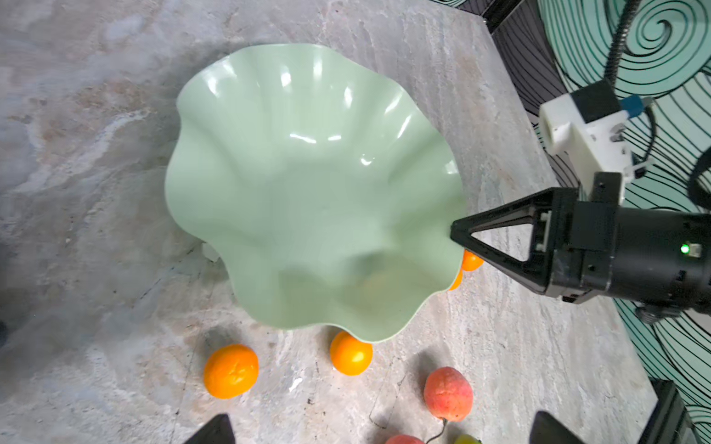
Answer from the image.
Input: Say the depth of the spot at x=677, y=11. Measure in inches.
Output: Roughly 17.1 inches.
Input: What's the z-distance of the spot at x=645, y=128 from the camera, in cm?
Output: 47.6 centimeters from the camera.
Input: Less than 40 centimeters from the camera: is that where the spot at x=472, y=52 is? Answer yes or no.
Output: No.
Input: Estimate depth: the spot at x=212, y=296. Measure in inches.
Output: The camera is 9.0 inches from the spot at x=212, y=296.
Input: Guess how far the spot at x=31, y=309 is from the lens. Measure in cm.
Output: The spot at x=31, y=309 sits about 18.7 centimeters away.
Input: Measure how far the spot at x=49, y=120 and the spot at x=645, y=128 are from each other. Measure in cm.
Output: Looks like 72.1 centimeters.
